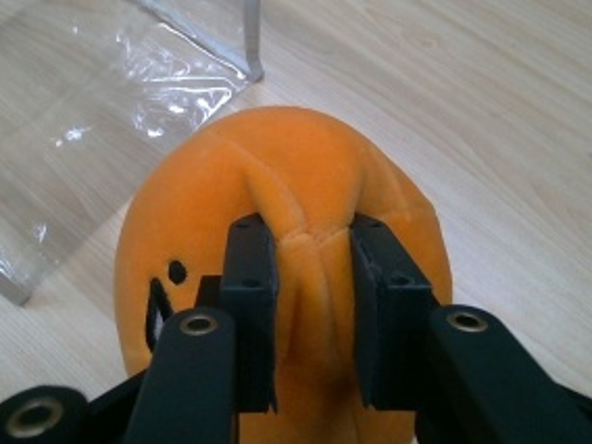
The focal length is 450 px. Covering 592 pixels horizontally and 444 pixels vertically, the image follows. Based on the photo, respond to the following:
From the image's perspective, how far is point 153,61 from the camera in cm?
36.3

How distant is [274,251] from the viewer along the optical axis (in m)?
0.089

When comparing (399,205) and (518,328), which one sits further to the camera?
(518,328)

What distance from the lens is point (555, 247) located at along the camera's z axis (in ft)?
1.112

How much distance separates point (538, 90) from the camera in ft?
1.281

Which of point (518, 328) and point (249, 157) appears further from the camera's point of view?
point (518, 328)

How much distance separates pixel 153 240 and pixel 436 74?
0.333 m

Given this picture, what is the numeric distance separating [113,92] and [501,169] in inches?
12.16

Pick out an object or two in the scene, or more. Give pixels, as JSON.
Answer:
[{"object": "orange plush toy", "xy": [284, 269]}]

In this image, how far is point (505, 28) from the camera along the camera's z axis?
41.3 centimetres

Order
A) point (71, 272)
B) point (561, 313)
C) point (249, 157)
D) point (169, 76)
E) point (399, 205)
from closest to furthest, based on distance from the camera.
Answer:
1. point (249, 157)
2. point (399, 205)
3. point (71, 272)
4. point (561, 313)
5. point (169, 76)

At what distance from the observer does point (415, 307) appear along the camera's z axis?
0.250 feet

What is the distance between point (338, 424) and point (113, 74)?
0.345 meters

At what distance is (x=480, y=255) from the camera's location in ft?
1.084

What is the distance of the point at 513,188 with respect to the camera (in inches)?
13.90

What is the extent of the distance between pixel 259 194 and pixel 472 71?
1.157 feet

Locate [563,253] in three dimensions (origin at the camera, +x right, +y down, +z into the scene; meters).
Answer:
(0.192, 0.022, 0.338)

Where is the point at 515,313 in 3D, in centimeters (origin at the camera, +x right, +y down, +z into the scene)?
(14.8, 6.2, 31.7)
